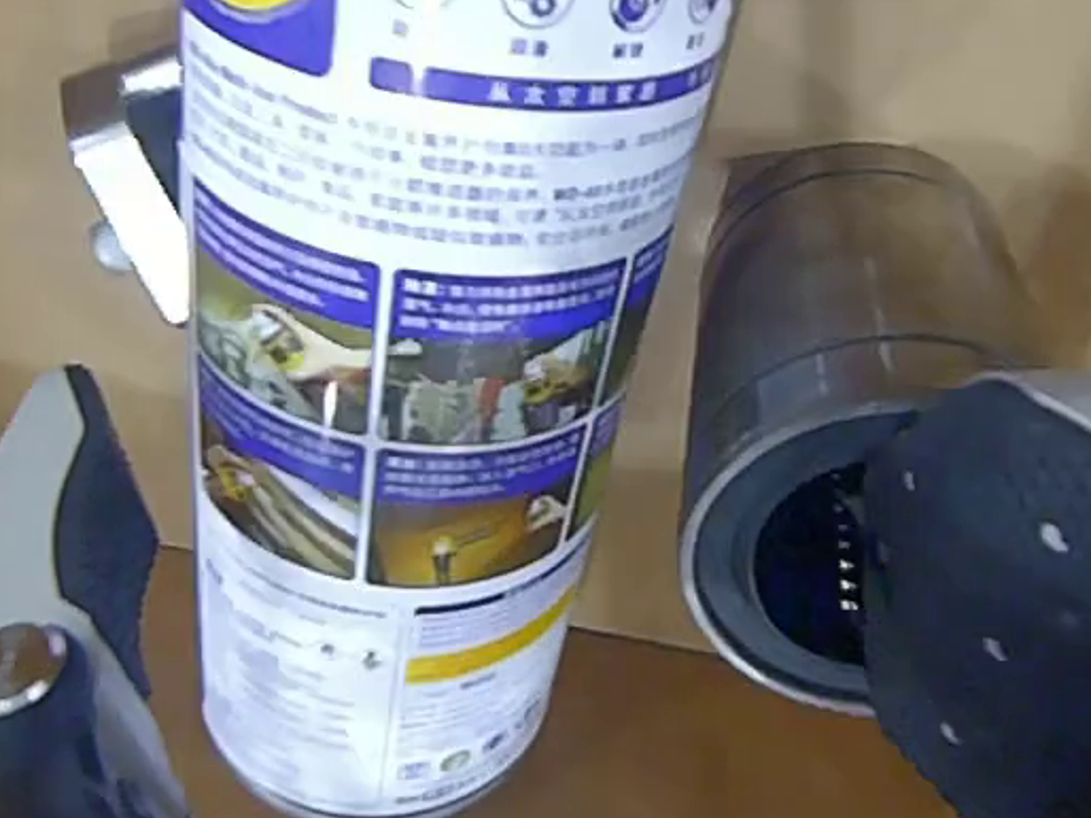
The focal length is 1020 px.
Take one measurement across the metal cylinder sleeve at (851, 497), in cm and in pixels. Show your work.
Actual size ≈ 8.1 cm
Endpoints: (828, 707), (890, 148)
Size in pixels = √((890 − 828)² + (707 − 148)²) = 562 px
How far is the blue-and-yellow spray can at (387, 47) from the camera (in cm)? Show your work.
Actual size ≈ 5.8 cm
Endpoints: (180, 38), (722, 62)
Size in pixels = √((722 − 180)² + (62 − 38)²) = 543 px
Depth = focal length × actual size / size in pixels = 1020 × 5.8 / 543 = 10.9 cm
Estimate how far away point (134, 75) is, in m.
0.15
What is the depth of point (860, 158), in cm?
15.7
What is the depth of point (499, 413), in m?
0.12
